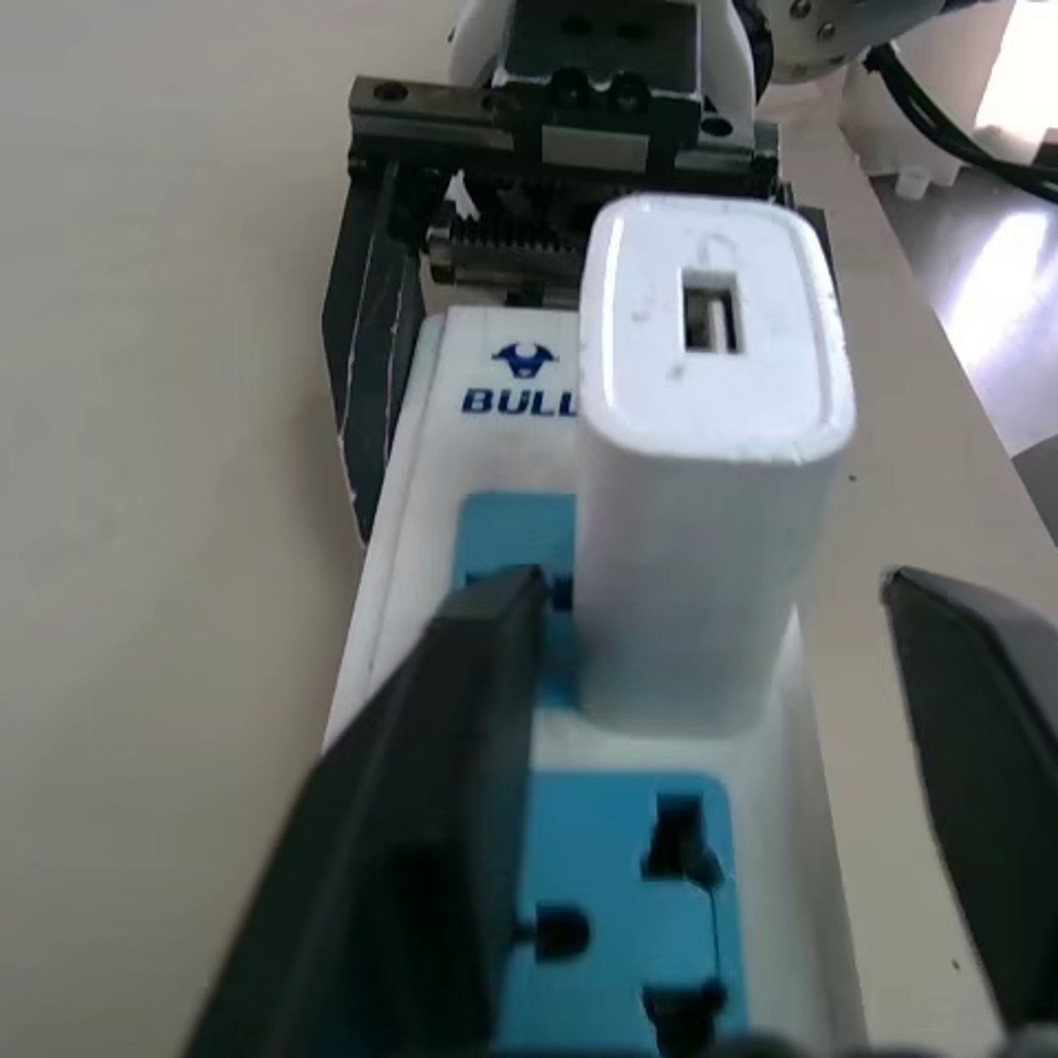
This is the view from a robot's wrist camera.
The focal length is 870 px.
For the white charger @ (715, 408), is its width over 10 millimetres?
yes
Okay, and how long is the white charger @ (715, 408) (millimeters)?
62
